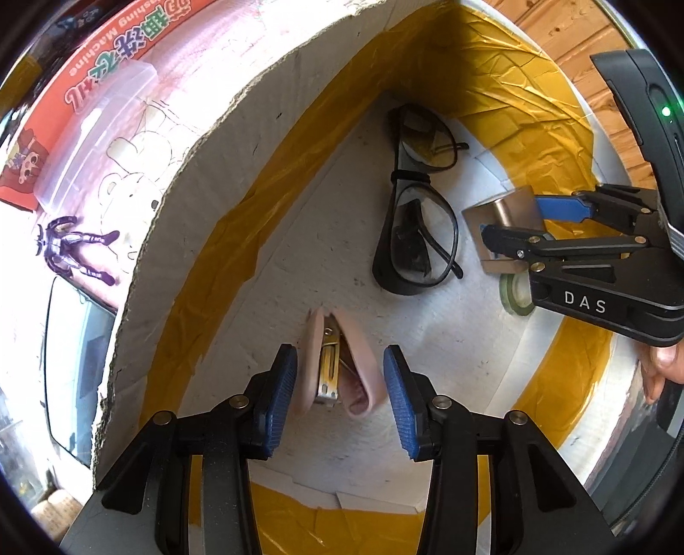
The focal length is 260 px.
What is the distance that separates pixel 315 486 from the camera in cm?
15.2

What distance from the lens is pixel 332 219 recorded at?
0.163 meters

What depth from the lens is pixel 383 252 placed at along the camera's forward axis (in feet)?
0.494

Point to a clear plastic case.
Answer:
(92, 141)

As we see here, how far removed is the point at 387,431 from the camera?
16.6 cm

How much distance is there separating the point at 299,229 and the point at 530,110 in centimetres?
17.5

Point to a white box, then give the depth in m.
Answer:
(191, 204), 0.044 m

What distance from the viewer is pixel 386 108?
168mm

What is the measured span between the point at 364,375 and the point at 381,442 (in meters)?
0.090

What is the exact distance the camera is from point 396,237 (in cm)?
16.5

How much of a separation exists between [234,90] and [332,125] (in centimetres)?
11.5

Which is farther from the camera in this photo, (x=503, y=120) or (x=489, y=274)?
(x=489, y=274)

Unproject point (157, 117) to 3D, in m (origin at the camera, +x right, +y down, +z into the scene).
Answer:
(-0.141, -0.125, 0.139)

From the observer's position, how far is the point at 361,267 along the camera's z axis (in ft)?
0.544

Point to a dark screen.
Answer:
(72, 363)

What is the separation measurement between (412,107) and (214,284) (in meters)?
0.183

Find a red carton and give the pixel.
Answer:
[106, 55]

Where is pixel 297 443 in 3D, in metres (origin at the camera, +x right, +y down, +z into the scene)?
(-0.030, 0.112, 0.152)

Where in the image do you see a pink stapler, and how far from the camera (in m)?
(355, 342), 0.125 m

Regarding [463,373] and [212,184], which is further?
[463,373]

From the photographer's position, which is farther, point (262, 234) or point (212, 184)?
point (262, 234)

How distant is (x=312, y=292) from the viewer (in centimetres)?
15.9
